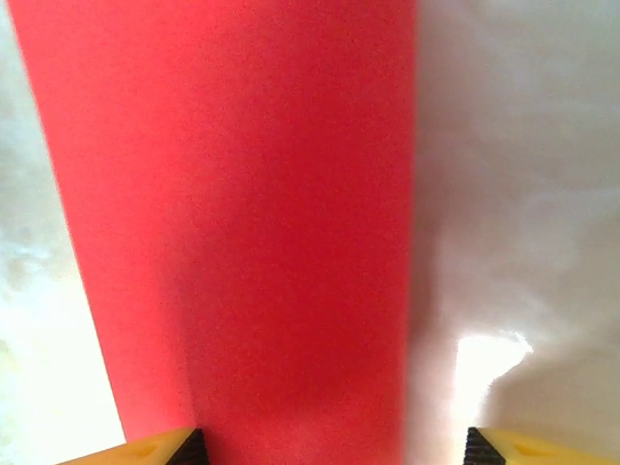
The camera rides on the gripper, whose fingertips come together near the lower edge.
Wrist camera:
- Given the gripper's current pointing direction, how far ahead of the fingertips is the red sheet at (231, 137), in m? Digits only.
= 0.009
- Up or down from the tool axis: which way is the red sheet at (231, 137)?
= up
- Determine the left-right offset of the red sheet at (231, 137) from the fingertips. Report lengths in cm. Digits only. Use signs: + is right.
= -1.8
